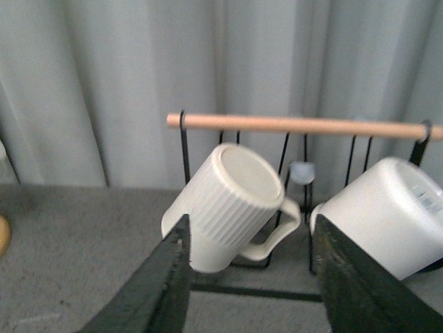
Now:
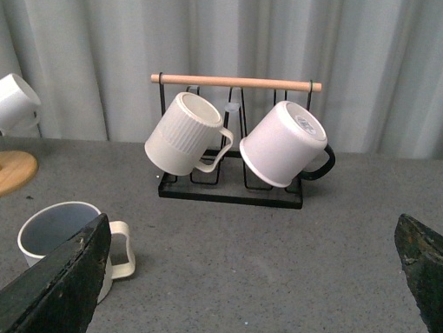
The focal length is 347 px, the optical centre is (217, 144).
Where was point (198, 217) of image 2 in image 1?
[247, 332]
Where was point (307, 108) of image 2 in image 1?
[417, 162]
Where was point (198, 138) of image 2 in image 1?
[250, 225]
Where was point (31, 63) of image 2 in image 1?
out of view
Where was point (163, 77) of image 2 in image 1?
[186, 119]
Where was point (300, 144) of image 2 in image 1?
[431, 244]
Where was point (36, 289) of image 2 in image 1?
on the gripper
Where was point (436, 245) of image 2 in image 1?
on the gripper
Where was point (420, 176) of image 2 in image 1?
out of view
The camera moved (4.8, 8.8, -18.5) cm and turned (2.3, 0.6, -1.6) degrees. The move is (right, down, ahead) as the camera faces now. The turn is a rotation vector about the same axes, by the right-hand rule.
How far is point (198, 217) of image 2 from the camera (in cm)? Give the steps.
Match in image 1: (247, 332)
Lens distortion: small
With the camera's turn undone = (247, 332) rotated by (-2.3, -0.6, 1.6) degrees = (238, 351)
Parallax in y = 351 − 217 = 134 px
Pixels from centre = 351 − 144 = 207 px
Depth = (focal length × move down − pixels from centre × move ahead) / parallax = (347 × 8.8 − 207 × (-18.5)) / 134 = (3053.6 − (-3829.5)) / 134 = 6883.1 / 134 = 51.4 cm
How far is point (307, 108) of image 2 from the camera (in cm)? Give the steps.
Match in image 1: (417, 162)
Lens distortion: small
With the camera's turn undone = (417, 162) rotated by (-2.3, -0.6, 1.6) degrees = (412, 181)
Parallax in x = 412 − 307 = 105 px
Pixels from centre = 412 − 217 = 195 px
Depth = (focal length × move right − pixels from centre × move ahead) / parallax = (347 × 4.8 − 195 × (-18.5)) / 105 = (1665.6 − (-3607.5)) / 105 = 5273.1 / 105 = 50.2 cm
